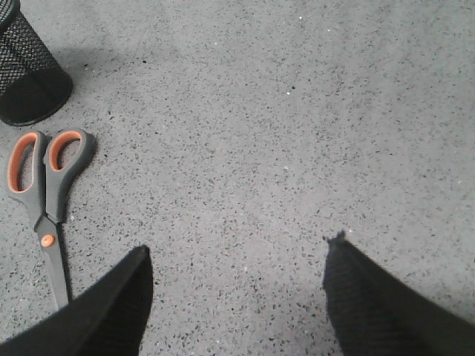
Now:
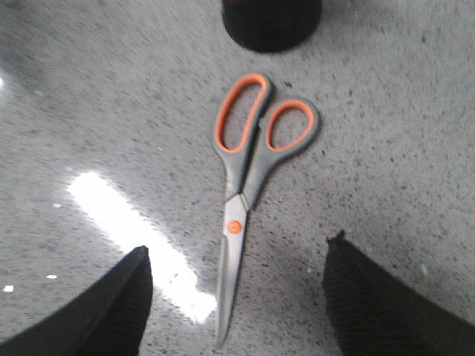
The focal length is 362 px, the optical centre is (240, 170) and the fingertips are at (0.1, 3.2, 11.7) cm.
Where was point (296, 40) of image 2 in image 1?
[58, 104]
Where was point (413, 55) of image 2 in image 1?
[141, 72]
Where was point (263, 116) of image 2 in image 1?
[44, 155]
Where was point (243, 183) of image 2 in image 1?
[44, 206]
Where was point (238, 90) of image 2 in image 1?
[20, 150]
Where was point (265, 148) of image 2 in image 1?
[53, 173]
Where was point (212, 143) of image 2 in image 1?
[13, 197]
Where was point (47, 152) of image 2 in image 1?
out of view
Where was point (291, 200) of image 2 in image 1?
[93, 198]
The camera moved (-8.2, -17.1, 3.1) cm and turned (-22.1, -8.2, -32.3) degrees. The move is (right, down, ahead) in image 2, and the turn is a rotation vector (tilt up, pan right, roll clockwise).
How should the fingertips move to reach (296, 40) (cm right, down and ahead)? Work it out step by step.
Same point in image 1: (58, 104)
Lens distortion: small
With the camera's turn undone = (58, 104) rotated by (22.1, 8.2, 32.3) degrees = (200, -138)
Parallax in y = -138 - 40 = -178 px
Pixels from centre = -138 - 170 = -308 px
Depth = (focal length * move down - pixels from centre * move ahead) / parallax = (362 * (-17.1) - (-308) * 3.1) / (-178) = (-6190.2 - (-954.8)) / (-178) = -5235.4 / (-178) = 29.4 cm
Right of the camera = (x - centre x) * depth / focal length = (296 - 240) * 29.4 / 362 = 4.5 cm
Down from the camera = (y - centre y) * depth / focal length = (40 - 170) * 29.4 / 362 = -10.6 cm
Offset = (right, down, depth) - fingertips = (4.5, -10.6, 29.4) - (0.1, 3.2, 11.7) = (4.4, -13.8, 17.7) cm
Between the fingers? no
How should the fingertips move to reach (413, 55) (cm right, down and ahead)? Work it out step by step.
Same point in image 1: (141, 72)
Lens distortion: small
With the camera's turn undone = (141, 72) rotated by (22.1, 8.2, 32.3) degrees = (302, -128)
Parallax in y = -128 - 55 = -183 px
Pixels from centre = -128 - 170 = -298 px
Depth = (focal length * move down - pixels from centre * move ahead) / parallax = (362 * (-17.1) - (-298) * 3.1) / (-183) = (-6190.2 - (-923.8)) / (-183) = -5266.4 / (-183) = 28.8 cm
Right of the camera ~ 13.6 cm
Down from the camera ~ -9.0 cm
Offset = (right, down, depth) - fingertips = (13.6, -9.0, 28.8) - (0.1, 3.2, 11.7) = (13.5, -12.2, 17.1) cm
Between the fingers? no
